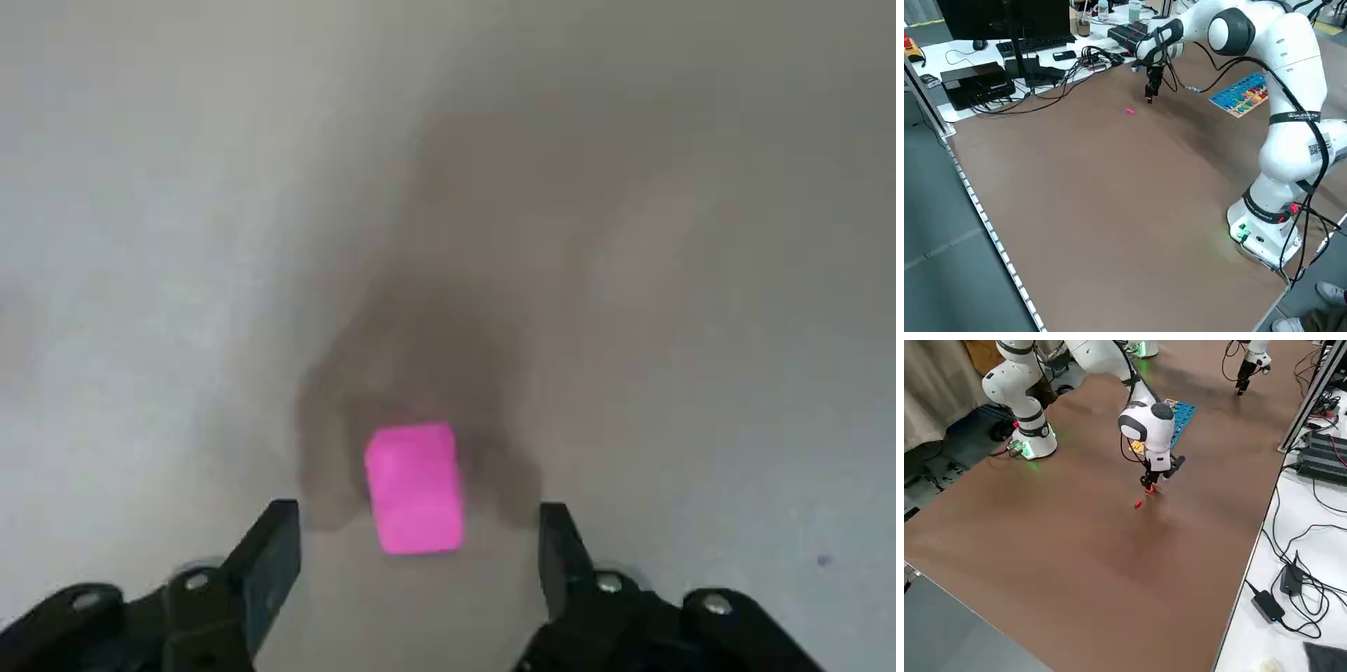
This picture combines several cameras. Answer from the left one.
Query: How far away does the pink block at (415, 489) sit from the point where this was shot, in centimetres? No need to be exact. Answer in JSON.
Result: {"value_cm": 14}
